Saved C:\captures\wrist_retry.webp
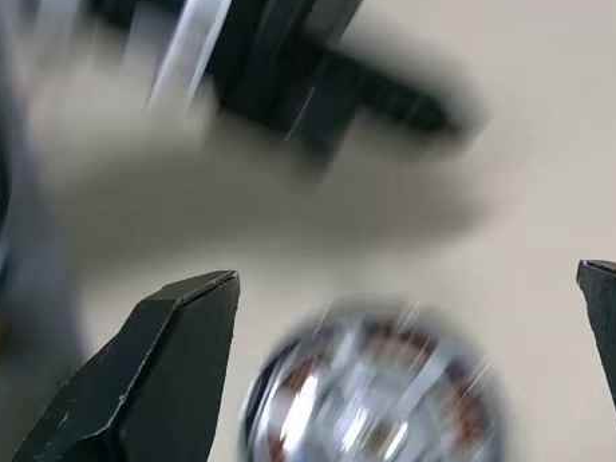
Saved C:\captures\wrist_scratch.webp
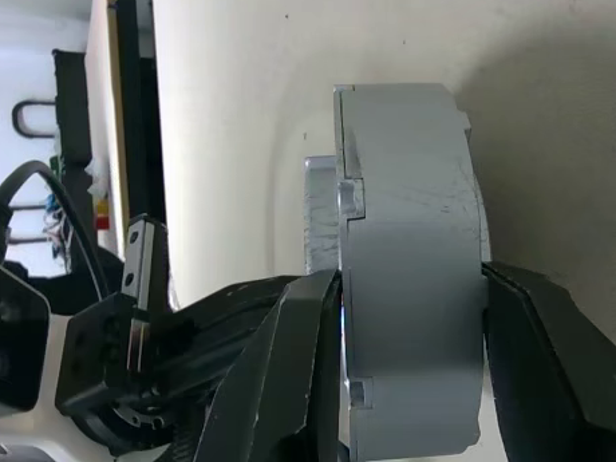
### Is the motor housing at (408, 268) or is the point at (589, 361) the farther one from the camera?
the motor housing at (408, 268)

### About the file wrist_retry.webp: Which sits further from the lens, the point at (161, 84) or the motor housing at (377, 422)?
the motor housing at (377, 422)

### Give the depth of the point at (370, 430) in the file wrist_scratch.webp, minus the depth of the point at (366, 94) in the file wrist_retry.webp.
-2.7 inches

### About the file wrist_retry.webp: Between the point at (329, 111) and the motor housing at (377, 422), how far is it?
4.6 inches

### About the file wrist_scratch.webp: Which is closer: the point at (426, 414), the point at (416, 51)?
the point at (426, 414)

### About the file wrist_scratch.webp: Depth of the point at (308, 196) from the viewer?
5.1 inches

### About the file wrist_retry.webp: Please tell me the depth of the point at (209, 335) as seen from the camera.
3.4 inches

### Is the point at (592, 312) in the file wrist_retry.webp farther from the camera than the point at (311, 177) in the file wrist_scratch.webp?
no

